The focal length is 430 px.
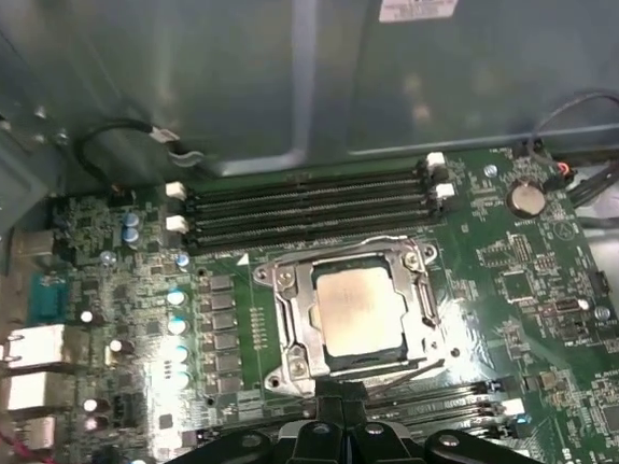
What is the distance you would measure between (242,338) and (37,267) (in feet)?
0.37

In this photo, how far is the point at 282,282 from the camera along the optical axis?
0.753 ft

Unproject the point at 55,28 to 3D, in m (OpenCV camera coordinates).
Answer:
(-0.092, -0.073, 0.154)

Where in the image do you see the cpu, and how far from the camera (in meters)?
(357, 310), 0.221 meters

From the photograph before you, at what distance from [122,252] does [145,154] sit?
56mm

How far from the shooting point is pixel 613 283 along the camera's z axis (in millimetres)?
254

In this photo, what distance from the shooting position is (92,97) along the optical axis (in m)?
0.19

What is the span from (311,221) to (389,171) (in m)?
0.06

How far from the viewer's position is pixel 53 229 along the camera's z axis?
23.7cm

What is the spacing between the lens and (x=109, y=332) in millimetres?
221

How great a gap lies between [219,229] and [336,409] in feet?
0.45

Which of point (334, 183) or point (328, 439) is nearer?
point (328, 439)

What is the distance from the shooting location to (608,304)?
234 millimetres

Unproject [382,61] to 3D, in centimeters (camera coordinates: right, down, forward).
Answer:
(3.3, -7.6, 19.1)

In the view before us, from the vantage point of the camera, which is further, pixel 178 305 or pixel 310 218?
pixel 310 218

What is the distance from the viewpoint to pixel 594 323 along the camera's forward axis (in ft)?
0.75

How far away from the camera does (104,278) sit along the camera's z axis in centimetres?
23.2

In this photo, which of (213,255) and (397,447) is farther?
(213,255)
